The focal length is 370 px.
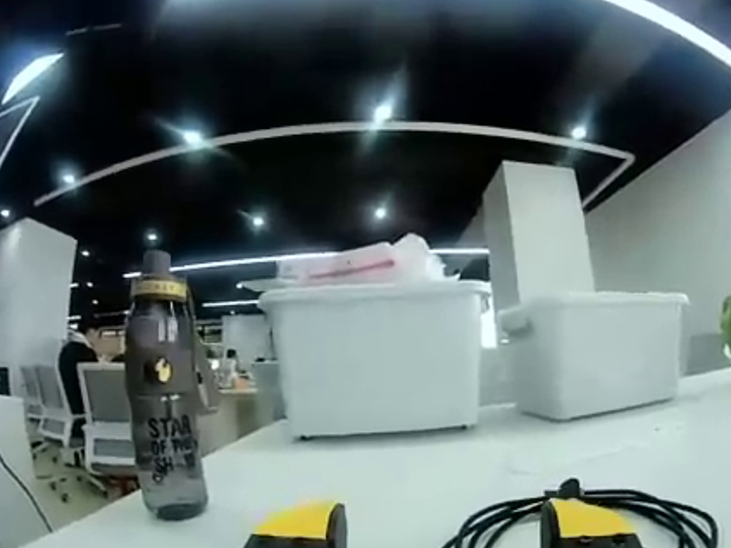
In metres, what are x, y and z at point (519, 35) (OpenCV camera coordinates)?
(0.886, -1.638, 1.883)

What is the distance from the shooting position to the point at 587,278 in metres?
2.667

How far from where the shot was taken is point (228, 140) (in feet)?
9.013

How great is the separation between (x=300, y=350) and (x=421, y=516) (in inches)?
16.51

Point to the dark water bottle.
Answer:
[168, 407]

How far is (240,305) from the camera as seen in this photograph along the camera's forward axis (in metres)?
5.743

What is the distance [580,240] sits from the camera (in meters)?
2.770

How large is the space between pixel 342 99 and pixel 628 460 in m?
2.907

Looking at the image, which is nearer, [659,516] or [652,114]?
[659,516]

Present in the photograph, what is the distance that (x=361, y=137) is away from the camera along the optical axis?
3114mm

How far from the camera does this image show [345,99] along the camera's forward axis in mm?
2657

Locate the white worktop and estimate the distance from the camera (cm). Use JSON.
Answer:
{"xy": [399, 476], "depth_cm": 37.4}

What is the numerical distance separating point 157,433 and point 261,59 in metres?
2.656

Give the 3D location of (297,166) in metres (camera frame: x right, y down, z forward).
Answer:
(-0.707, -1.074, 3.497)

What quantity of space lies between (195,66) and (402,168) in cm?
220.9

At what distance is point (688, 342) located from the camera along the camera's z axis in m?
2.092

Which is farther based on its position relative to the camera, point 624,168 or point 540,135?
point 624,168

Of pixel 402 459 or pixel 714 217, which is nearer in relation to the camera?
pixel 402 459

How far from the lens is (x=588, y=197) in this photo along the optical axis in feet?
12.173

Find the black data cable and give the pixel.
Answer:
(678, 514)
